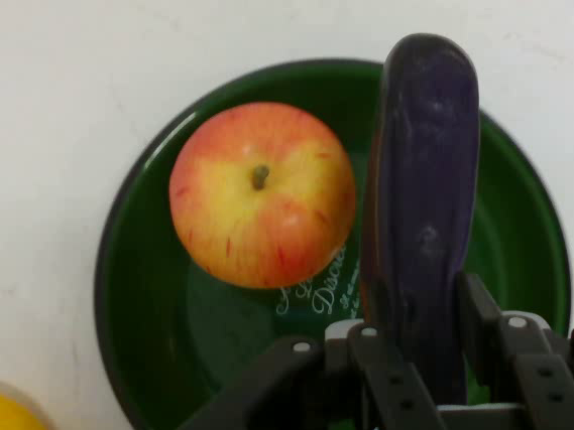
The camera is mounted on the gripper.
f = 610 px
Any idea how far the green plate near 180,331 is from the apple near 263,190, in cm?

Looks like 10.4 cm.

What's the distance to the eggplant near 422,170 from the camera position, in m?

Roughly 0.189 m.

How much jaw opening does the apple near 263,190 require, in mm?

Somewhere near 78 mm.

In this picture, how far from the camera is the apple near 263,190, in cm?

The camera is 24.8 cm from the apple near 263,190.

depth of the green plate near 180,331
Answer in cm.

I'd say 31.1 cm.

